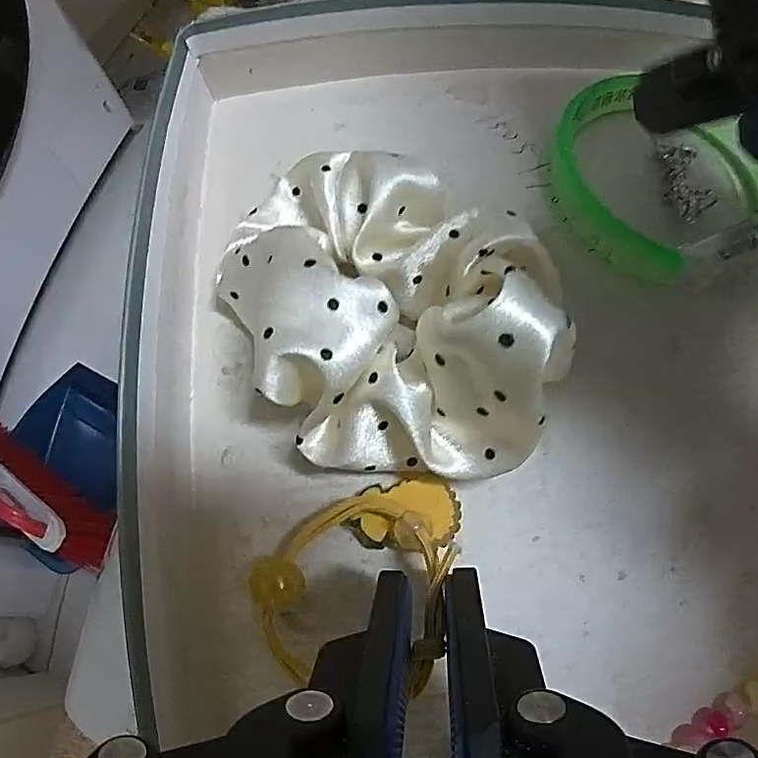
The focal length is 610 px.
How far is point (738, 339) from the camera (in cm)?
16.0
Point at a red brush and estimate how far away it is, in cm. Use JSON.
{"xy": [2, 476], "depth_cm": 56.2}
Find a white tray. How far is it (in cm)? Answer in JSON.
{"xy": [717, 513], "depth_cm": 14.8}
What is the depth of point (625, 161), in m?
0.172
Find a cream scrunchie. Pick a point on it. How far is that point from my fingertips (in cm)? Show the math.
Where the fingertips would meet: at (430, 590), depth ≈ 13.1 cm
Cream scrunchie: at (422, 331), depth ≈ 13.3 cm
Ahead = object depth - fingertip depth = 13.3 - 13.1 = 0.2 cm
Right of the fingertips ≈ -0.2 cm
Down from the fingertips ≈ -5.7 cm
Distance = √(ahead² + right² + down²) = √(0.2² + (-0.2)² + (-5.7)²) = 5.7 cm
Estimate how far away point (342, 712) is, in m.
0.076
